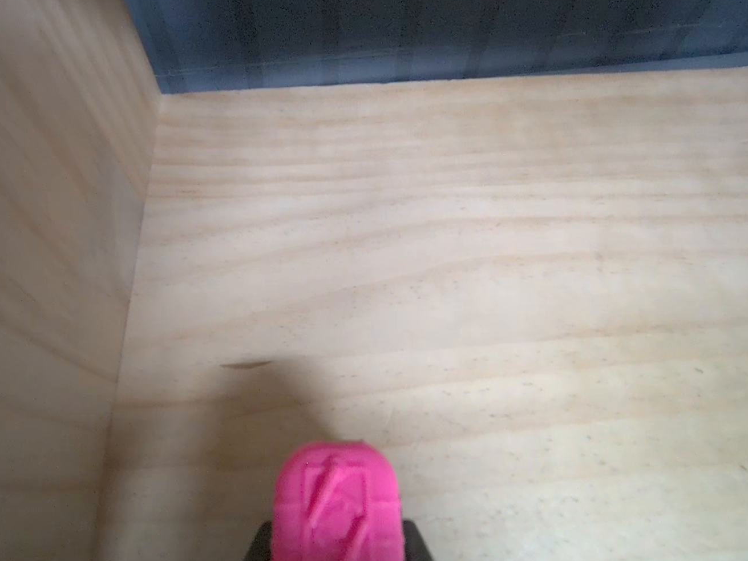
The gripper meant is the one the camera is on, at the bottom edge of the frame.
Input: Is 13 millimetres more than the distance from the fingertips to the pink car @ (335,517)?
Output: Nope
